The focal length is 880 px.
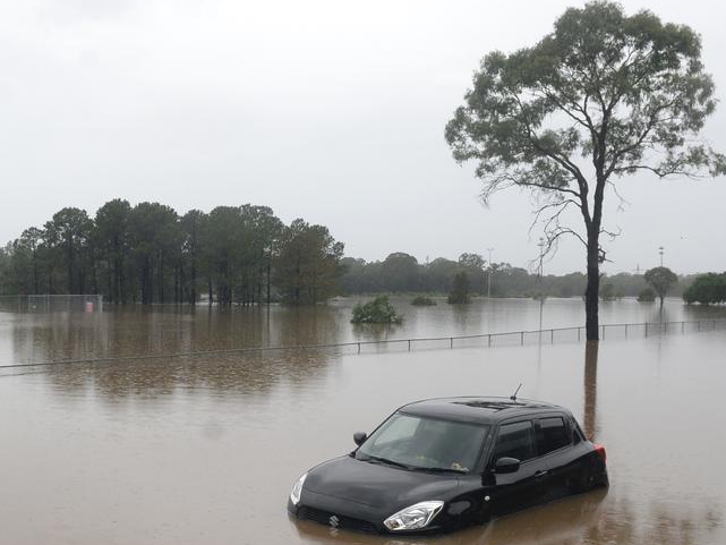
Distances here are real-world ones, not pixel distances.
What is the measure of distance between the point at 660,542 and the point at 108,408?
12.1 metres

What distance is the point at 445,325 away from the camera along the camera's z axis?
60.2 meters

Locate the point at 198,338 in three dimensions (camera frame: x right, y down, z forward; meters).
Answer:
(-7.83, 3.14, 41.56)

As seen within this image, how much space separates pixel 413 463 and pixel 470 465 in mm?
631

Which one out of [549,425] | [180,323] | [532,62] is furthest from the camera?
[180,323]

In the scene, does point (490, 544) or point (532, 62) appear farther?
point (532, 62)

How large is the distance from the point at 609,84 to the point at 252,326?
26124 millimetres

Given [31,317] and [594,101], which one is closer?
[594,101]

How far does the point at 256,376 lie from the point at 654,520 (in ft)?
51.5

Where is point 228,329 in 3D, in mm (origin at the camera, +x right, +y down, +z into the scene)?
(-7747, 3251, 50190)

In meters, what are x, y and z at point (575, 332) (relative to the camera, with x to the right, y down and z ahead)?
(11.31, 3.21, 49.97)

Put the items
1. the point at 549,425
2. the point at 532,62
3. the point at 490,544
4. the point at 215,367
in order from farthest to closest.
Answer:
the point at 532,62
the point at 215,367
the point at 549,425
the point at 490,544

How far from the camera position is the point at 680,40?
3574 centimetres

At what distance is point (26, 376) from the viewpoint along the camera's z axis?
78.7 feet

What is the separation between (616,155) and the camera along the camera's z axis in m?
37.9

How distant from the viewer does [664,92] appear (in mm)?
36842

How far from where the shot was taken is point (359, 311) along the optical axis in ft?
188

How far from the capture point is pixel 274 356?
31799 millimetres

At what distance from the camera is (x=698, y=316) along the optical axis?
71638 millimetres

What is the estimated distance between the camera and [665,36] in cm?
3562

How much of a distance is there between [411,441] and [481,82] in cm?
2930

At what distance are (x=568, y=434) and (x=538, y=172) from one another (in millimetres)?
28052

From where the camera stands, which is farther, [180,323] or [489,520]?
[180,323]
